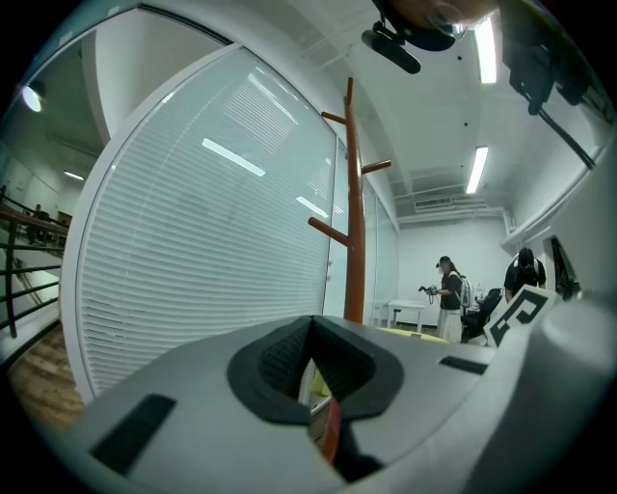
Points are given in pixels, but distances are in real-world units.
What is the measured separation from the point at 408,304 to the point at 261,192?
238.5cm

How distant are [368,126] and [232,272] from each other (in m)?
2.56

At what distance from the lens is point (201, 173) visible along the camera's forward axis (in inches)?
15.85

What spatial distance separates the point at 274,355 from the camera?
65 mm

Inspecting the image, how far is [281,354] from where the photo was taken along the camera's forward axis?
0.07m

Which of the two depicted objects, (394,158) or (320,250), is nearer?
(320,250)

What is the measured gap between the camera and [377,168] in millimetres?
301

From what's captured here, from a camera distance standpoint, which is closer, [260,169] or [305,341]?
[305,341]

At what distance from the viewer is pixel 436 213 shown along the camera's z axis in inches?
103.16

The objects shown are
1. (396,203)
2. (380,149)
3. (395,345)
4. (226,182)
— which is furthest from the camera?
(396,203)

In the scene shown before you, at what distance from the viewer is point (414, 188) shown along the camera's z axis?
8.884 ft

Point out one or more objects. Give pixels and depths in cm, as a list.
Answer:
- brown coat rack pole [353,232]: 25.1 cm

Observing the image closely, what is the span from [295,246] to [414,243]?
3.57 m

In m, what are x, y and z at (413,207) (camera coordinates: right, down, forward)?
(2.517, -0.939, 3.048)

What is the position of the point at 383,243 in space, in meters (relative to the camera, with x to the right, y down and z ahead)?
(1.053, -0.040, 1.953)

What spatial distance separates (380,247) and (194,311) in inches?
77.62

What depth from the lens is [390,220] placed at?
2.57m

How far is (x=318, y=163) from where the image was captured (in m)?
0.89
